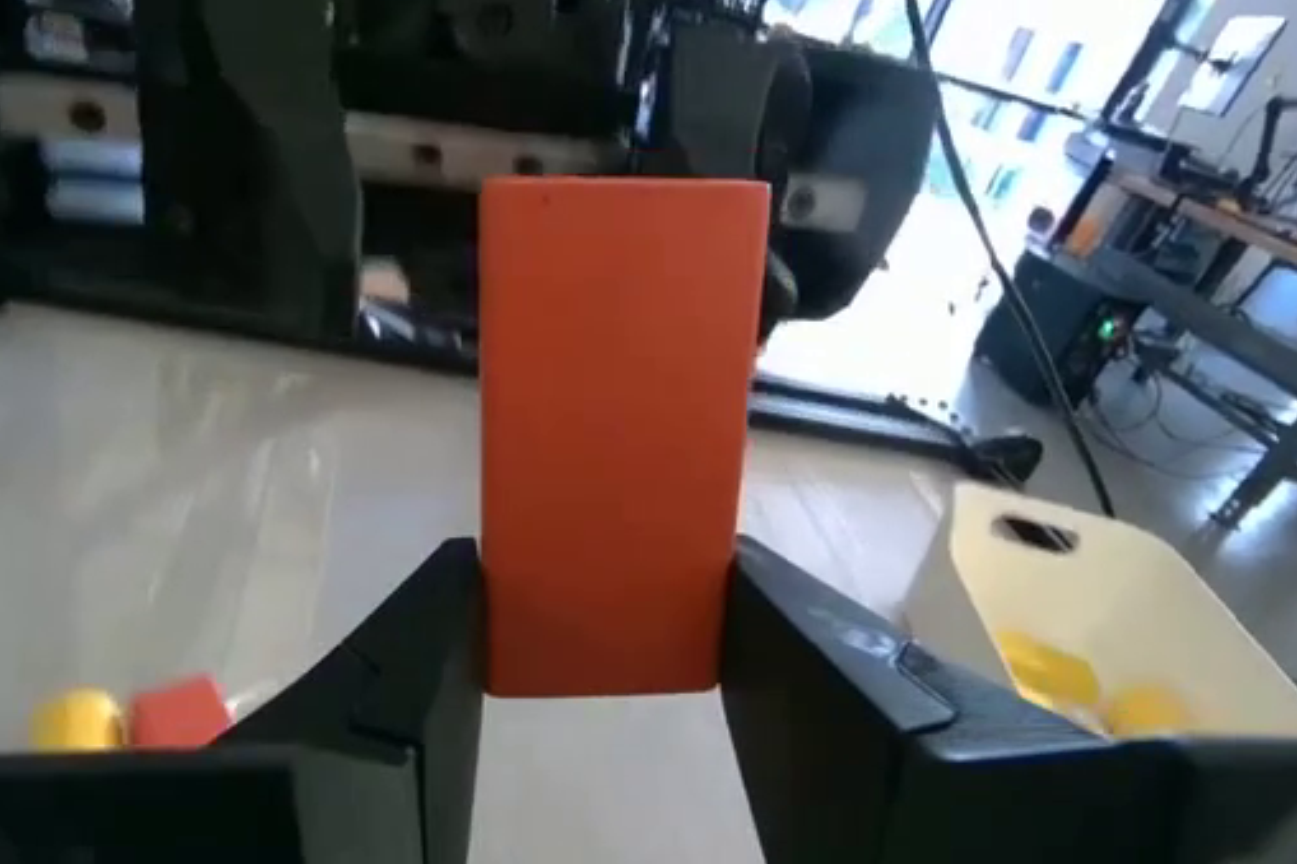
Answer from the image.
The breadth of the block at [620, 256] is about 3 centimetres.
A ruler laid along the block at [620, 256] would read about 6 centimetres.
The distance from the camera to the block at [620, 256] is 8 centimetres.
